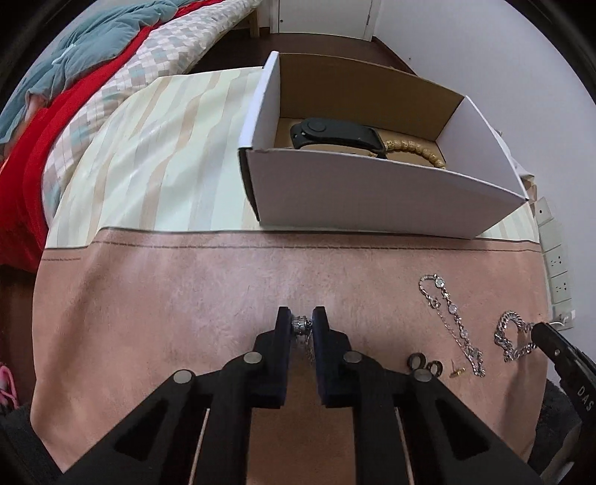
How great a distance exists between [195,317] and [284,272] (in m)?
0.063

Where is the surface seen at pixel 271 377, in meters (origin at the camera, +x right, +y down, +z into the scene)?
(-0.010, 0.042, 0.068)

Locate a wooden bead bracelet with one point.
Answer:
(417, 149)

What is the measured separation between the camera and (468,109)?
13.4 cm

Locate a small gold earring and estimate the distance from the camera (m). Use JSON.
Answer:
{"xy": [456, 372], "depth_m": 0.121}

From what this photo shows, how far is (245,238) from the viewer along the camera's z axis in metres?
0.147

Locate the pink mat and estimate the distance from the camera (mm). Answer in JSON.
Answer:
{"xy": [186, 299], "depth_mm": 130}

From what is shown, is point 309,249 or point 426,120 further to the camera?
point 426,120

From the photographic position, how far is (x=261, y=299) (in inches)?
5.27

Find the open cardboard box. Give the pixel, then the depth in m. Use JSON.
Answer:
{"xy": [373, 194], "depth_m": 0.112}

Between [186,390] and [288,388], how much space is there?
0.249 feet

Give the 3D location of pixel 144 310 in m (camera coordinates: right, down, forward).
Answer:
(-0.103, 0.038, 0.123)

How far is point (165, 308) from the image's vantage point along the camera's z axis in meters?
0.126

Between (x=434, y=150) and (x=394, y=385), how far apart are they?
225 millimetres

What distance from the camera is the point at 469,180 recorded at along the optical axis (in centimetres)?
9.1

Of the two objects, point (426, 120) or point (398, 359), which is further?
point (426, 120)

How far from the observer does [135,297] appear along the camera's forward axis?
0.125 meters

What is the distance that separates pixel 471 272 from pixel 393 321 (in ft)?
0.284

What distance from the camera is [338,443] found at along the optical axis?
0.104 meters

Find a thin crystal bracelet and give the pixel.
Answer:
(453,321)

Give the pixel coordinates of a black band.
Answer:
[335, 134]

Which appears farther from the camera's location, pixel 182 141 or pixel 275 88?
pixel 182 141

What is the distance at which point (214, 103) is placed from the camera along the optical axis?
0.621 feet
